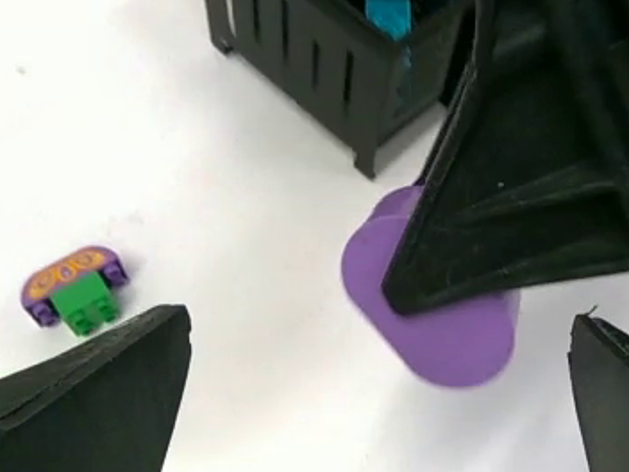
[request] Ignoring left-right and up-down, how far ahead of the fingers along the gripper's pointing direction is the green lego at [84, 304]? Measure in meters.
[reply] Roughly 0.165 meters.
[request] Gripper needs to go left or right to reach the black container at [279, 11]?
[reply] Left.
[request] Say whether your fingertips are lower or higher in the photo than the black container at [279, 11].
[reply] Lower.
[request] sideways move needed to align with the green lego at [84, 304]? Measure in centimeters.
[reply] Left by 19.3 centimeters.
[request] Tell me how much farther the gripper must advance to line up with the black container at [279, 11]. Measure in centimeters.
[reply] Roughly 34.6 centimeters.
